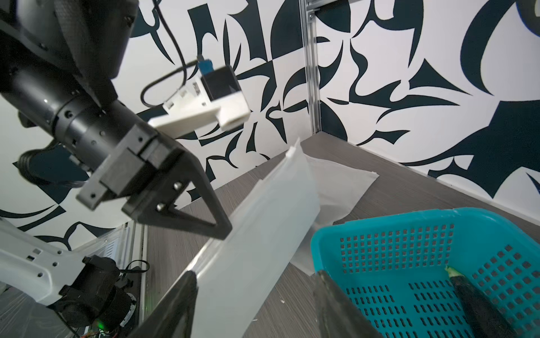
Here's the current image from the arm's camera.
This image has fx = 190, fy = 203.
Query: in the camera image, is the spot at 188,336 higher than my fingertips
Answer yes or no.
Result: no
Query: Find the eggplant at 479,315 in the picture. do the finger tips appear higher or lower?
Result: higher
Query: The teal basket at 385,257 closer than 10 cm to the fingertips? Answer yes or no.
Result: no
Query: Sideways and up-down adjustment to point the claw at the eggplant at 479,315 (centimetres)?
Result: 28.0 cm right, 17.4 cm down
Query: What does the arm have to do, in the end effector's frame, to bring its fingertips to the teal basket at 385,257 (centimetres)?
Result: 20.9 cm right, 17.5 cm down, 16.2 cm forward
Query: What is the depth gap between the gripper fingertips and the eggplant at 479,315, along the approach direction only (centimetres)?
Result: 8.0 cm
